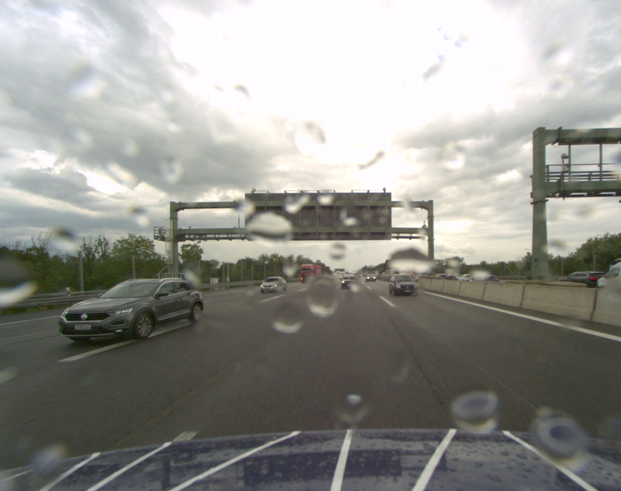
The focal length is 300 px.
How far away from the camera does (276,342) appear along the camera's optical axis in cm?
760

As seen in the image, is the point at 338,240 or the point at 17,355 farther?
the point at 338,240

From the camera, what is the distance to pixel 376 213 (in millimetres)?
35202

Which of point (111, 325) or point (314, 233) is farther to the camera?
point (314, 233)

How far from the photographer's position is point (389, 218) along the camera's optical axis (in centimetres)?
3487

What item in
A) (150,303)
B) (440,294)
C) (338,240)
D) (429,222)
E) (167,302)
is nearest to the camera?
(150,303)

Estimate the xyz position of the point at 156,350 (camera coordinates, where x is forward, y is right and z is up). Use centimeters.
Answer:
(737, -349, -246)

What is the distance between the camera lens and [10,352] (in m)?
8.03

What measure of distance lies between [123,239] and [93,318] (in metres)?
77.7

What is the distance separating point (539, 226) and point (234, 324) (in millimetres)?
14206

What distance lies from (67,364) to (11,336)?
5804 millimetres

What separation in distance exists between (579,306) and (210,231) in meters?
34.7

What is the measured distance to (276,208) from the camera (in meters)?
36.8

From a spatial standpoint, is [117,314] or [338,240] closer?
[117,314]

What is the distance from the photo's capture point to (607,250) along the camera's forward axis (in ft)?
212

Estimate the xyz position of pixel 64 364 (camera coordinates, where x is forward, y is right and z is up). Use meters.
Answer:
(6.60, -4.86, -2.42)

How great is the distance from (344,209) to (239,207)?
11928mm

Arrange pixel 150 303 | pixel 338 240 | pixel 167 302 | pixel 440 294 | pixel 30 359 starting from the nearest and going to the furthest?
pixel 30 359 < pixel 150 303 < pixel 167 302 < pixel 440 294 < pixel 338 240

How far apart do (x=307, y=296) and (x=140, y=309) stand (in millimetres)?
15097

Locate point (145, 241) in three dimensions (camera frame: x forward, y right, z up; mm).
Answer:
(78030, -37978, 561)

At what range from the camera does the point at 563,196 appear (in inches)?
577

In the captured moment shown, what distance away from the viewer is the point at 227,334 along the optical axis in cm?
886

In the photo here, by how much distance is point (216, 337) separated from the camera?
8.60 metres
